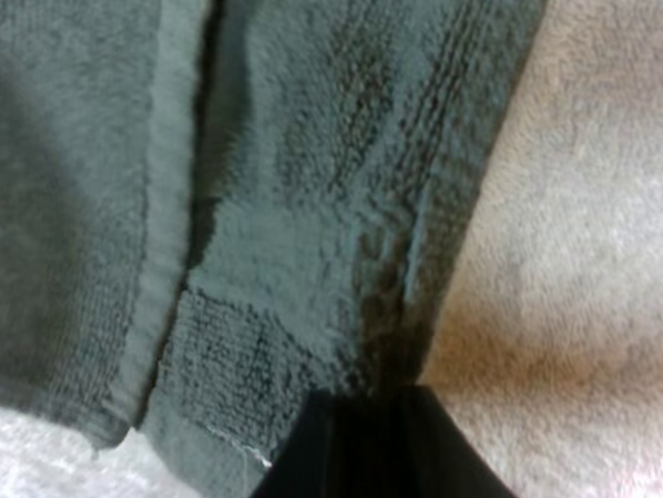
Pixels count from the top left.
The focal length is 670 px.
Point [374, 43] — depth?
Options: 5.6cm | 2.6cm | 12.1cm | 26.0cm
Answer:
12.1cm
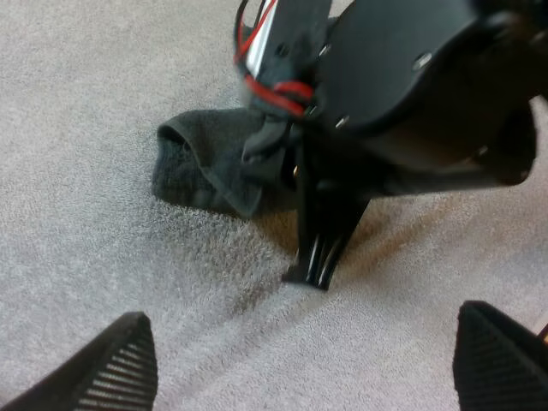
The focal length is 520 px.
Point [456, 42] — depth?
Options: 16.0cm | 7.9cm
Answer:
16.0cm
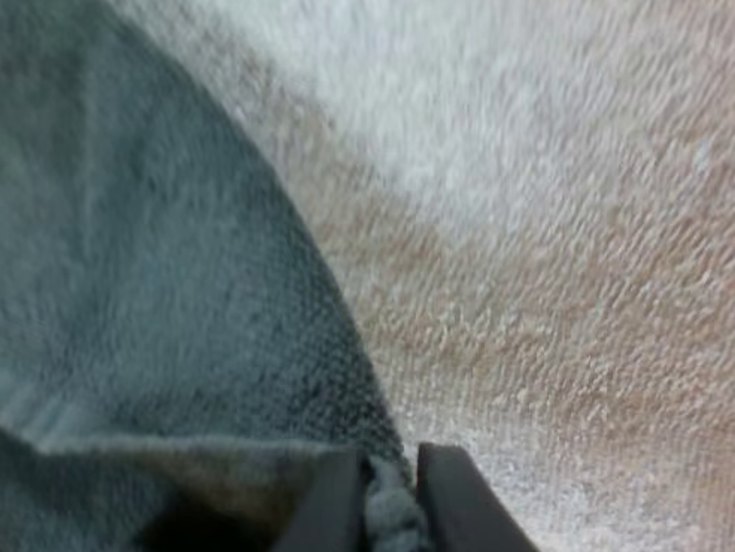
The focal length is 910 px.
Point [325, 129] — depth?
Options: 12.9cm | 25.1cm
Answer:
25.1cm
